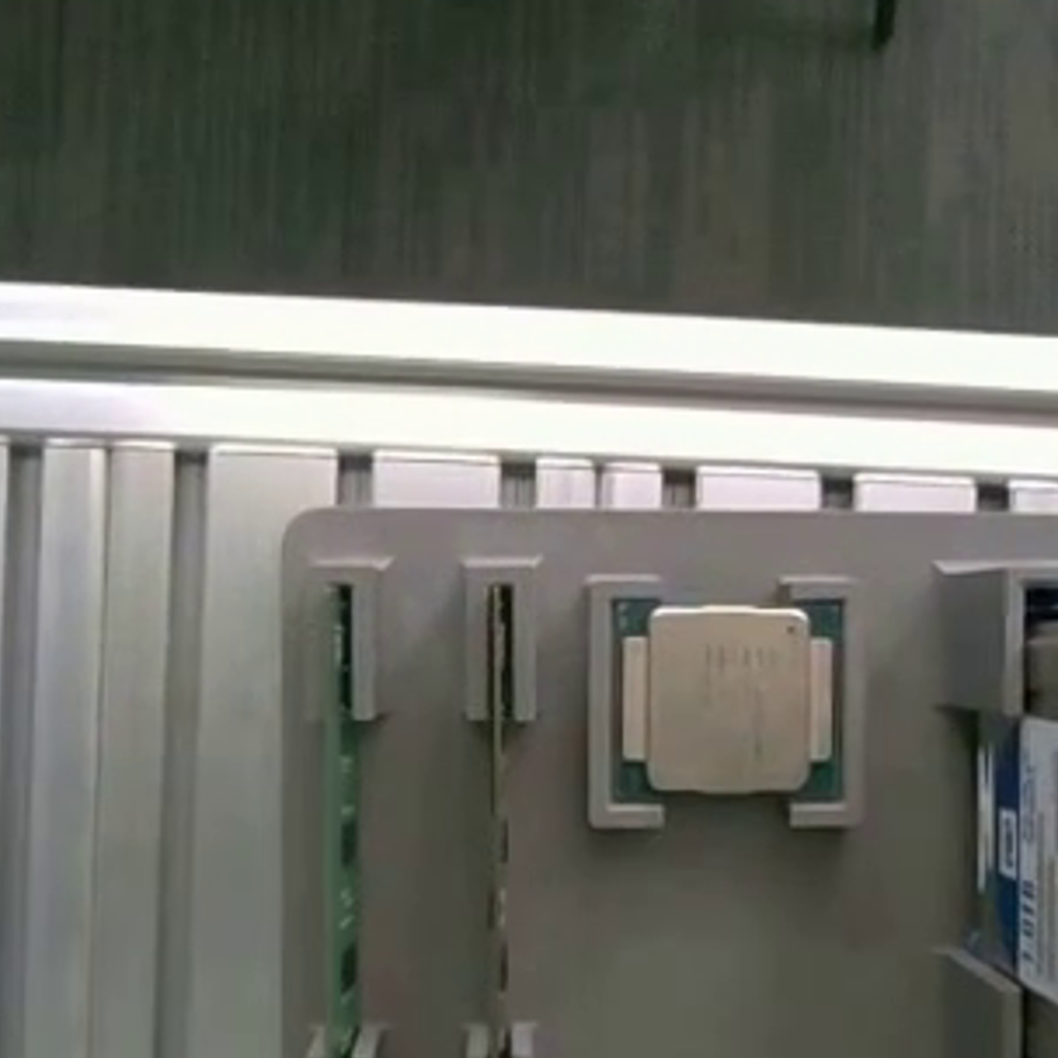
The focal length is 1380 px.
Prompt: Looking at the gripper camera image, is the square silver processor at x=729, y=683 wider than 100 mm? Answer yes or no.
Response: no

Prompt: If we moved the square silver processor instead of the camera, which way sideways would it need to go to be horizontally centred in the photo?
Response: left

